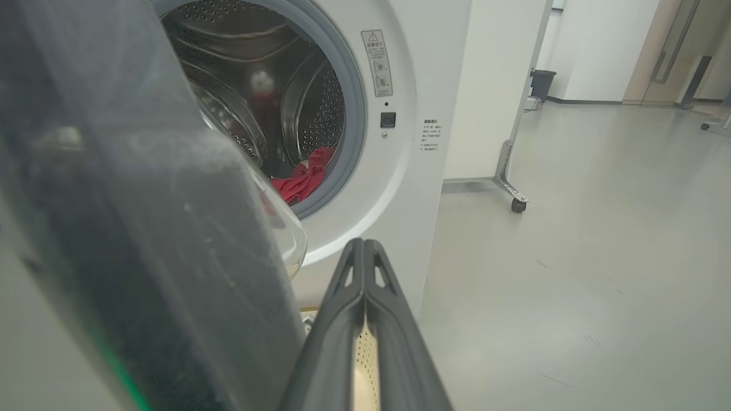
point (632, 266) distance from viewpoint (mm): 875
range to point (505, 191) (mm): 1193
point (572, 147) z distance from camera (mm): 1907
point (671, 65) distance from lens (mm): 3057
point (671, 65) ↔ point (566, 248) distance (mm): 3681
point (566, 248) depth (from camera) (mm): 945
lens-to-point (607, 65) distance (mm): 3005
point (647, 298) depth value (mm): 756
